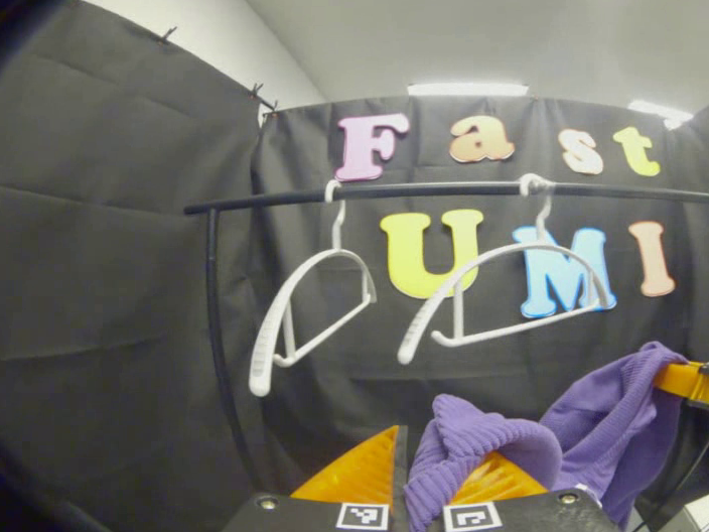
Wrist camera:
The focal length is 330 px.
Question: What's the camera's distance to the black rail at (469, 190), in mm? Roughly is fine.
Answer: About 360 mm.

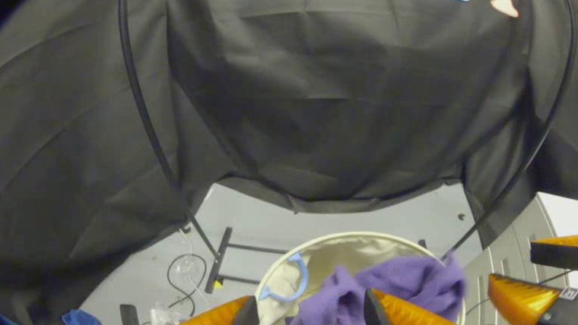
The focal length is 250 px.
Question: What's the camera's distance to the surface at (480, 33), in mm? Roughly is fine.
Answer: About 444 mm.

